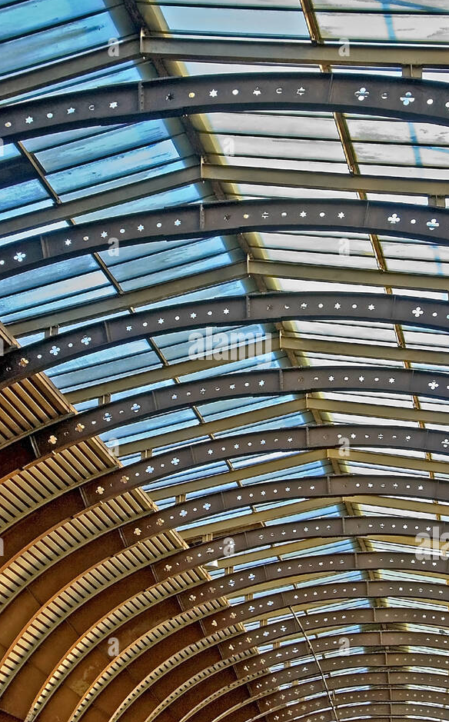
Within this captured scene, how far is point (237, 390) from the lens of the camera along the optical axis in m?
30.8

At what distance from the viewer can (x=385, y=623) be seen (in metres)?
50.7

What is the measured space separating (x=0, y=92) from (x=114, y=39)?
93.9 inches

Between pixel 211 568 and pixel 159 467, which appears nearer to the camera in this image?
pixel 159 467

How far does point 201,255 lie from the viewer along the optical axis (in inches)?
1077

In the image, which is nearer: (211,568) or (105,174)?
(105,174)

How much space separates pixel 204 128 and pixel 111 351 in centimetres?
879

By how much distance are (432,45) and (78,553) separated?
80.1 feet

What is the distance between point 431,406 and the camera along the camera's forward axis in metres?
34.2

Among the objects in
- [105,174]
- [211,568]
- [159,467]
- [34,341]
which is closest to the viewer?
[105,174]

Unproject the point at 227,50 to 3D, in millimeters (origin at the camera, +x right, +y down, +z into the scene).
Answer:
(64, -5684, 19843)

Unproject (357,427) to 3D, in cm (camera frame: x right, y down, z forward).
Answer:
(417, 211, 3385)

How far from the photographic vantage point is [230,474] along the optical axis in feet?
125

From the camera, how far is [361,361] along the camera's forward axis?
32.5 metres

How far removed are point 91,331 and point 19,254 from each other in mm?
4193

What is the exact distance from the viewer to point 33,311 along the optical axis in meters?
27.7

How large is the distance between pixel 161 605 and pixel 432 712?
2473 cm

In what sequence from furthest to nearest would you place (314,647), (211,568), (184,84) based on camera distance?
(314,647) > (211,568) > (184,84)

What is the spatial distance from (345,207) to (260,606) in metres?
27.9

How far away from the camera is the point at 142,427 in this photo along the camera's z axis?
3488 centimetres

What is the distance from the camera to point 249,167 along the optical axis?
80.1ft

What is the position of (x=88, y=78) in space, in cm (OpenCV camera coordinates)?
(-268, -553, 2126)

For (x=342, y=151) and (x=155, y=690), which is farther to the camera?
(x=155, y=690)
